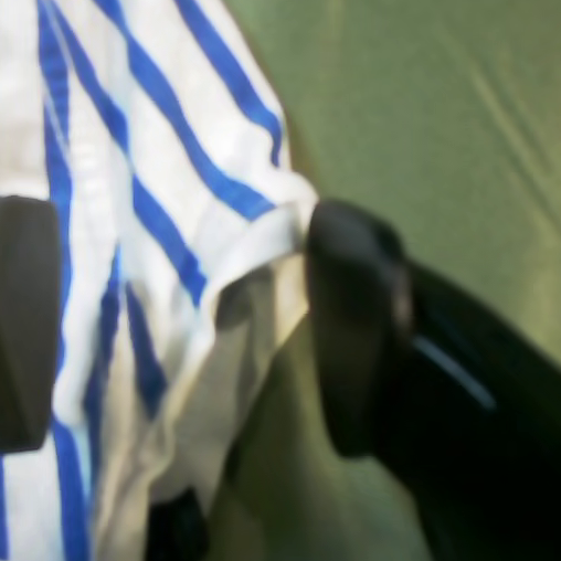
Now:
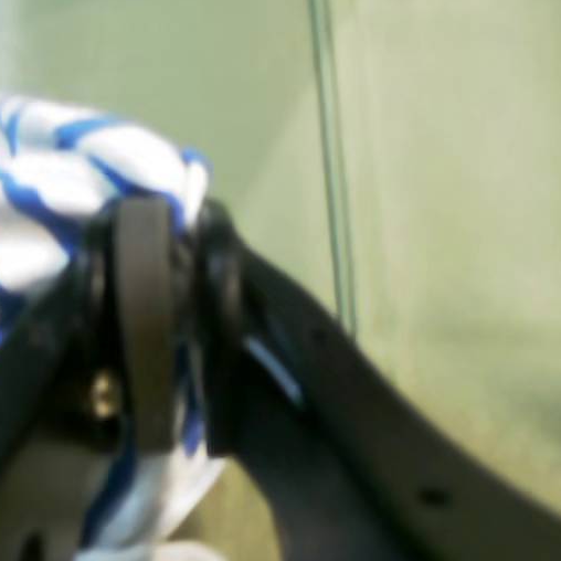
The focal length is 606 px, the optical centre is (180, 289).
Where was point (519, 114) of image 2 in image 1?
out of view
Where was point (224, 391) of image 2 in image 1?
on the gripper
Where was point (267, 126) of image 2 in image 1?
out of view
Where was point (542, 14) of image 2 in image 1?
out of view
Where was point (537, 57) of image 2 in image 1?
out of view
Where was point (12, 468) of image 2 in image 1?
on the gripper
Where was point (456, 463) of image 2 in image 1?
on the gripper
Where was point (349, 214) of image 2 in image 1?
out of view
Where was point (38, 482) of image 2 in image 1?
on the gripper
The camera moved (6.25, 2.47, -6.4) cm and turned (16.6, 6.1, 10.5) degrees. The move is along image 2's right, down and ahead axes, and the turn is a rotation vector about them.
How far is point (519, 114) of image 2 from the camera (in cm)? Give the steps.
Same point in image 1: out of view, so can't triangulate
Depth by eye: about 20.6 cm
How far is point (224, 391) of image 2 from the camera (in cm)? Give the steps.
Same point in image 1: it moves with the camera, so can't triangulate
Depth by eye: about 9.4 cm
